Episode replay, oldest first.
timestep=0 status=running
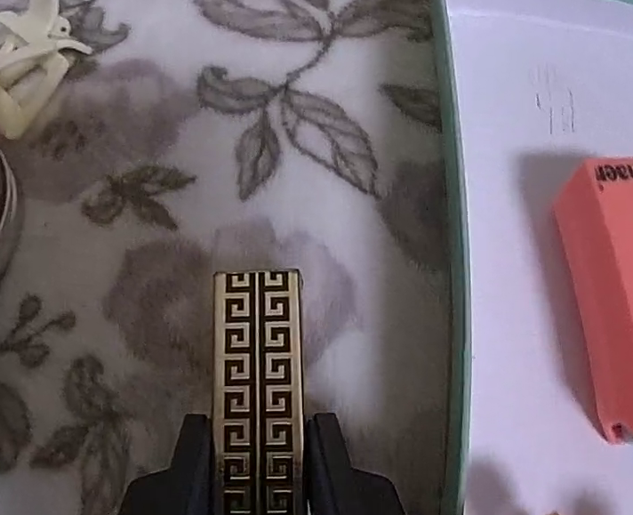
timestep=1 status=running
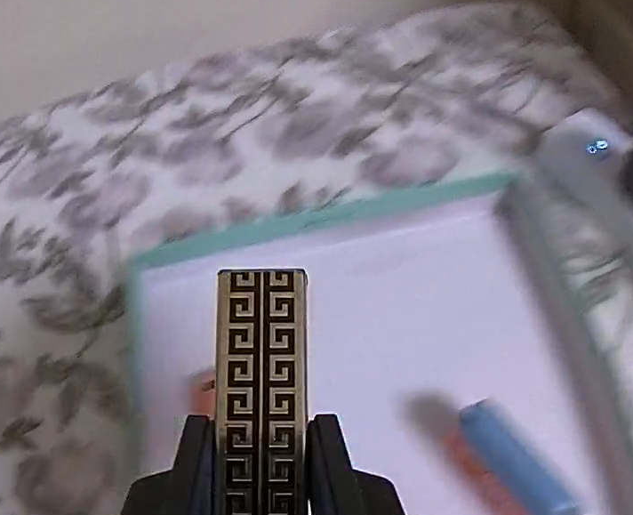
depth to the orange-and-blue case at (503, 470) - 197 millimeters
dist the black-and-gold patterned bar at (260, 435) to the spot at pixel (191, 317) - 198 millimeters
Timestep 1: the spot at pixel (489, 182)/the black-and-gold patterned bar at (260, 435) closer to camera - the black-and-gold patterned bar at (260, 435)
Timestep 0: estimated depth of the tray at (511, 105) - 156 millimeters
